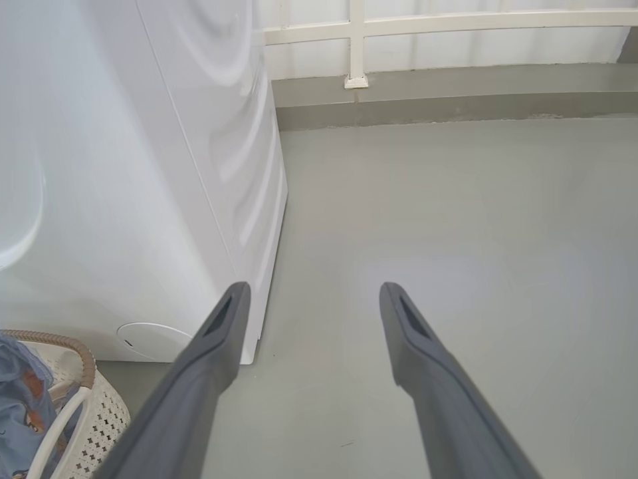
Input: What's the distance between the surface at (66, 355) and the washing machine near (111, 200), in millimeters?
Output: 251 mm.
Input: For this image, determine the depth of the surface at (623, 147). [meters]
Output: 0.790 m.
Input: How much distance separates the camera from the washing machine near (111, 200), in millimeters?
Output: 239 mm.
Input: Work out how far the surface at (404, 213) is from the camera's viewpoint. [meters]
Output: 0.672 m.
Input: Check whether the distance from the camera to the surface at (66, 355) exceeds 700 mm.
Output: No.
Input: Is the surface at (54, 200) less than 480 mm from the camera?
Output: Yes.
